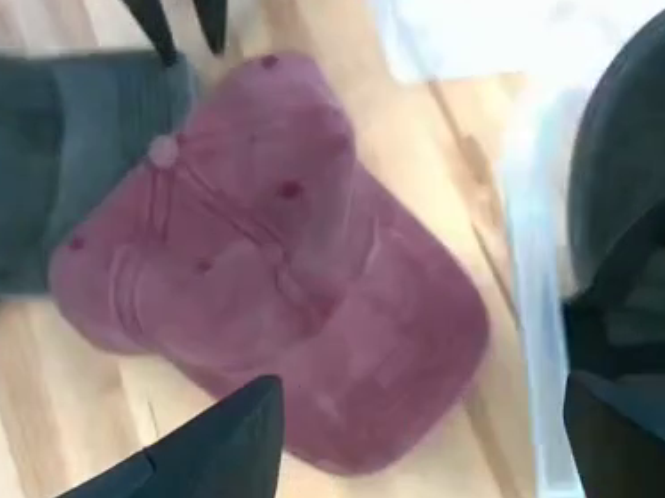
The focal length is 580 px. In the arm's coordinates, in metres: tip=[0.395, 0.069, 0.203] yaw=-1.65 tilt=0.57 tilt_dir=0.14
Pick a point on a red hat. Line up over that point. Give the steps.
Red hat: pixel (281, 281)
Where the gripper would land: (460, 421)
Error right in the picture ≈ -0.089 m
Error up in the picture ≈ 0.070 m
Picture right, in the arm's axes = (cos(yaw), sin(yaw)) = (cos(-1.65), sin(-1.65)) = (-0.079, -0.997)
Picture up, in the arm's axes = (-sin(yaw), cos(yaw)) = (0.997, -0.079)
Move = error right · picture right + error up · picture up = -0.089 · (-0.079, -0.997) + 0.070 · (0.997, -0.079) = (0.077, 0.083) m
Goal = tip + move = (0.395, 0.069) + (0.077, 0.083) = (0.472, 0.152) m
Distance to move = √(0.077² + 0.083²) = 0.113 m
Lined up to begin with (within 0.02 m)? 0.113 ≥ 0.02, so no
